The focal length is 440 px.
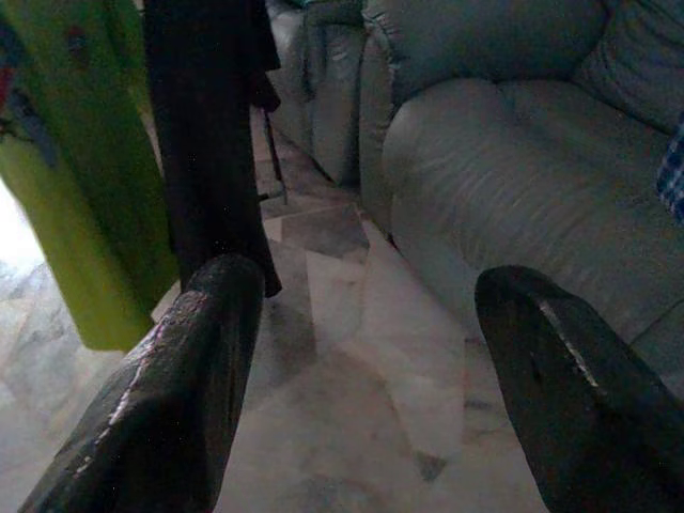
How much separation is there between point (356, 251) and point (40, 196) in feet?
2.42

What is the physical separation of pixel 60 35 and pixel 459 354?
0.83 meters

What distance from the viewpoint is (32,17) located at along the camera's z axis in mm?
438

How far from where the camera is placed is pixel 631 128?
80.5 centimetres

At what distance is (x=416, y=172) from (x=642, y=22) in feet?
1.87

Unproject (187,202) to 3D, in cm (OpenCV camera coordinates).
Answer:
(-18.3, -6.2, 50.6)

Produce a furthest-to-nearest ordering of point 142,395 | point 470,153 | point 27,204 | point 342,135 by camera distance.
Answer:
point 342,135, point 470,153, point 27,204, point 142,395

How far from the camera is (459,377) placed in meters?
0.87

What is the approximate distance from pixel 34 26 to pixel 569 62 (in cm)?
95.5

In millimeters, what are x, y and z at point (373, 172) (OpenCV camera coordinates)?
(68, -194, 1011)

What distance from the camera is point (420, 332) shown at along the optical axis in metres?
0.94

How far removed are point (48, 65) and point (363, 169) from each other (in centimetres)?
70.7

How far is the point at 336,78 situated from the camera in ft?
3.28

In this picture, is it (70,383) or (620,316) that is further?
(70,383)

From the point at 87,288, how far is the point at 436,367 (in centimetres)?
64.3

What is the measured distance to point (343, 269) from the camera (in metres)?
1.06

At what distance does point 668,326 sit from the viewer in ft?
1.61

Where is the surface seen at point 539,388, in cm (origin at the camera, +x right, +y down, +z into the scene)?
(3.3, 2.3, 7.4)

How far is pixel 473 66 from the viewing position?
0.84 metres

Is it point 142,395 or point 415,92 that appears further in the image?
point 415,92

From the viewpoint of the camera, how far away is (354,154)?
109.0 cm

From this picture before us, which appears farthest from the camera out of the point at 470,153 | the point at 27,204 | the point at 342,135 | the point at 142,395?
the point at 342,135
